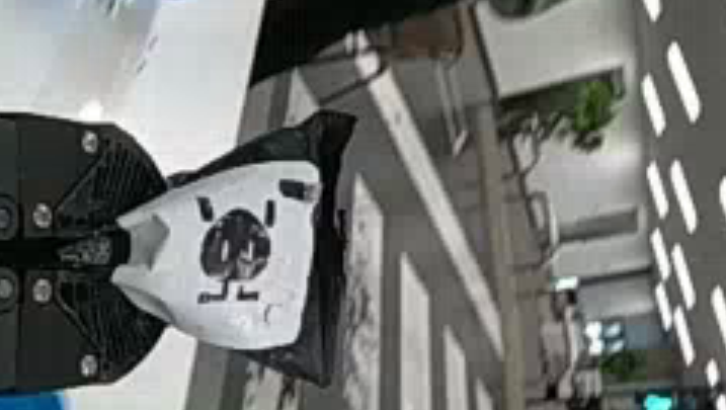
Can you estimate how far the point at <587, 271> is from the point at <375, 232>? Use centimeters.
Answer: Roughly 492.7 cm.
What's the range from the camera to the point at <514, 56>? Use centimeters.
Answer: Depth: 789.7 cm.
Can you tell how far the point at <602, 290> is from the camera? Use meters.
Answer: Somewhere near 7.716 m.
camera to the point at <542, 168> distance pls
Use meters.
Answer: It's about 8.006 m away.
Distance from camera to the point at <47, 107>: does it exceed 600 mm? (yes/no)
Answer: no
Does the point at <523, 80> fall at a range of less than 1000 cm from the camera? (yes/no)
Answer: yes
